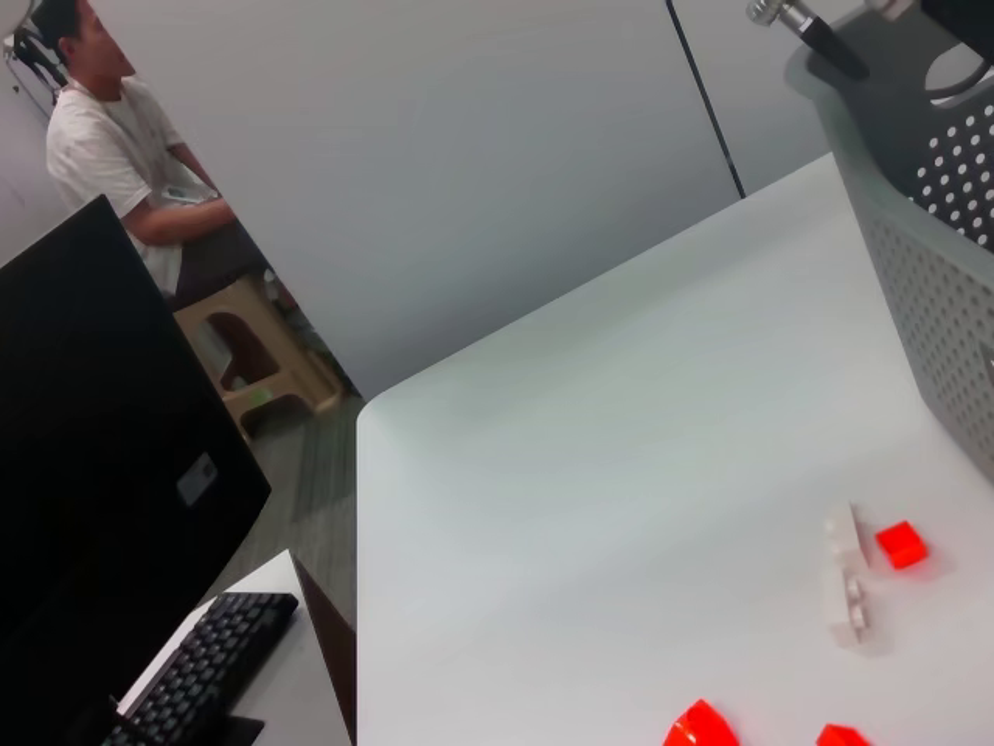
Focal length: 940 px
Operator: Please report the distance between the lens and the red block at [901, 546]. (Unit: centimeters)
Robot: 41.1 centimeters
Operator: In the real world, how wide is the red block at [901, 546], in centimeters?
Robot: 1.7 centimeters
